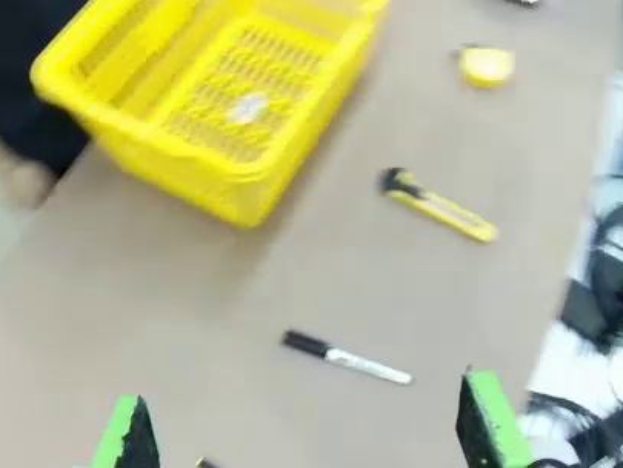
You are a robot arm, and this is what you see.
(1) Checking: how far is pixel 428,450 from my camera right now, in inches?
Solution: ~20.7 in
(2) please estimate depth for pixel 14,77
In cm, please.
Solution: ~65.0 cm
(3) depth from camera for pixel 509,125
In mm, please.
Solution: ~693 mm
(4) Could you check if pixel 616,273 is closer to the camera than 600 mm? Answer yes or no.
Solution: no
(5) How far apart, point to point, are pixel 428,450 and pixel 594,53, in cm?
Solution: ~64.0 cm
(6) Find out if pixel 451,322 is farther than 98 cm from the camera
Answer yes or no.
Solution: no
